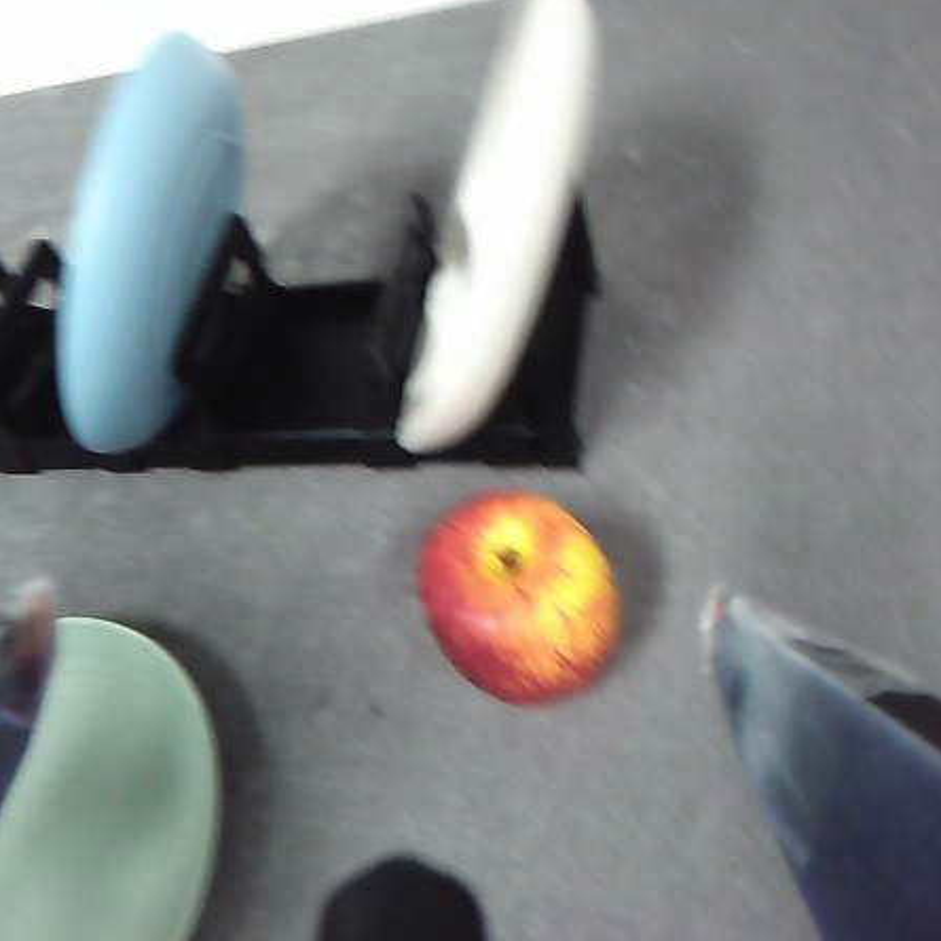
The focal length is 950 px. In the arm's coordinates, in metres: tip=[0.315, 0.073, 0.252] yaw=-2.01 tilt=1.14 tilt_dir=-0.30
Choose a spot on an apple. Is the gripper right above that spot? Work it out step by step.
Apple: pixel (519, 591)
Going straight down, the gripper lands: below the image
Offset right in the image: about -0.001 m
Offset up in the image: about 0.110 m
Image right, in the arm's axes = (cos(yaw), sin(yaw)) = (cos(-2.01), sin(-2.01)) = (-0.425, -0.905)
Image up, in the arm's axes = (-sin(yaw), cos(yaw)) = (0.905, -0.425)
Move = offset right * image right + offset up * image up = -0.001 * (-0.425, -0.905) + 0.110 * (0.905, -0.425) = (0.100, -0.046) m
Target = tip + move = (0.315, 0.073) + (0.100, -0.046) = (0.415, 0.027) m
Distance to move = sqrt(0.100^2 + (-0.046)^2) = 0.110 m
Lined up (within 0.02 m)? 0.110 >= 0.02, so no
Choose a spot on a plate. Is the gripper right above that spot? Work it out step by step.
Plate: pixel (106, 796)
Going straight down, the gripper lands: below the image
Offset right in the image: about -0.189 m
Offset up in the image: about 0.088 m
Image right, in the arm's axes = (cos(yaw), sin(yaw)) = (cos(-2.01), sin(-2.01)) = (-0.425, -0.905)
Image up, in the arm's axes = (-sin(yaw), cos(yaw)) = (0.905, -0.425)
Move = offset right * image right + offset up * image up = -0.189 * (-0.425, -0.905) + 0.088 * (0.905, -0.425) = (0.160, 0.134) m
Target = tip + move = (0.315, 0.073) + (0.160, 0.134) = (0.475, 0.207) m
Distance to move = sqrt(0.160^2 + 0.134^2) = 0.209 m
Lined up (within 0.02 m)? 0.209 >= 0.02, so no
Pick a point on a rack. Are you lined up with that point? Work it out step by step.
Rack: pixel (286, 383)
Going straight down, the gripper lands: below the image
Offset right in the image: about -0.119 m
Offset up in the image: about 0.293 m
Image right, in the arm's axes = (cos(yaw), sin(yaw)) = (cos(-2.01), sin(-2.01)) = (-0.425, -0.905)
Image up, in the arm's axes = (-sin(yaw), cos(yaw)) = (0.905, -0.425)
Move = offset right * image right + offset up * image up = -0.119 * (-0.425, -0.905) + 0.293 * (0.905, -0.425) = (0.316, -0.017) m
Target = tip + move = (0.315, 0.073) + (0.316, -0.017) = (0.631, 0.056) m
Distance to move = sqrt(0.316^2 + (-0.017)^2) = 0.316 m
Lined up (within 0.02 m)? 0.316 >= 0.02, so no
